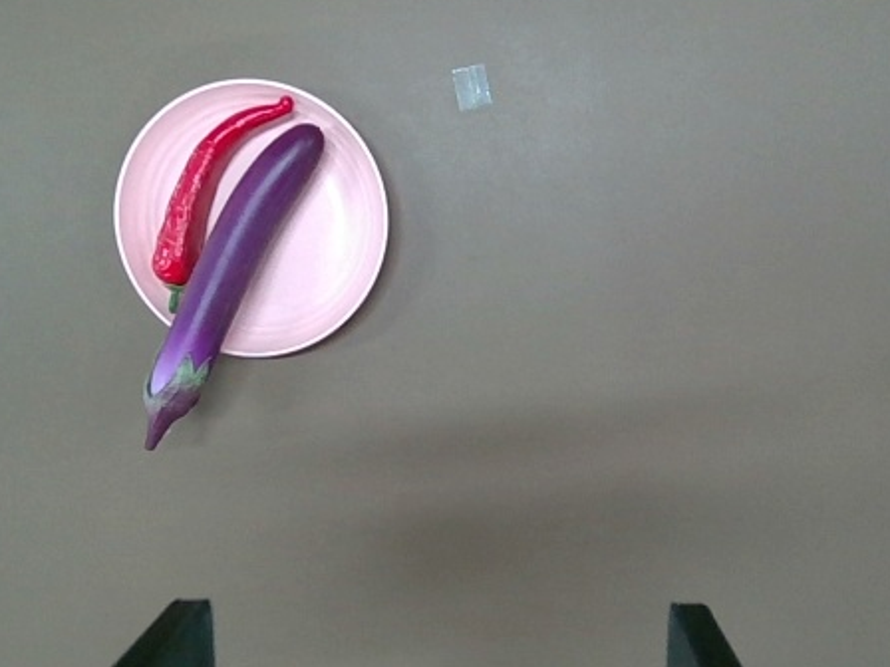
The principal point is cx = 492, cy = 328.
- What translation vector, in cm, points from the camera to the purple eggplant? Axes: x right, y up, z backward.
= -15.4, 9.4, -53.1
